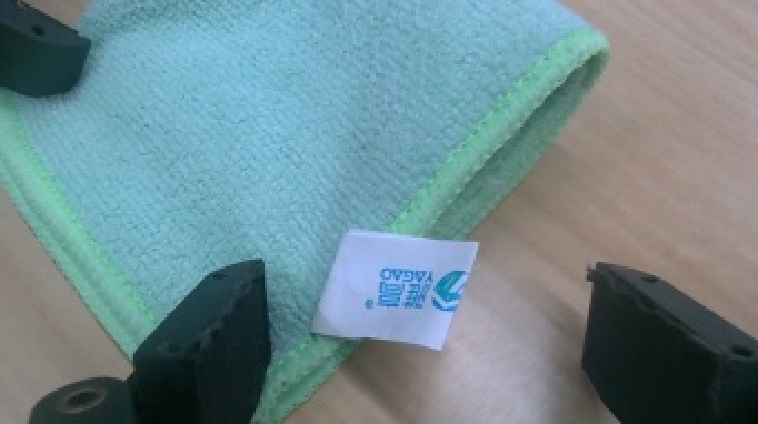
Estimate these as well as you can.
1. To get to the towel seen at x=267, y=125 in this view, which way must the white tag slide, left or right?
Left.
2. To head to the towel seen at x=267, y=125, should the white tag move down or up in the image?
Up.
3. Is the width of the white tag too great for fingers that open to 15 millimeters? Answer yes or no.
Yes.
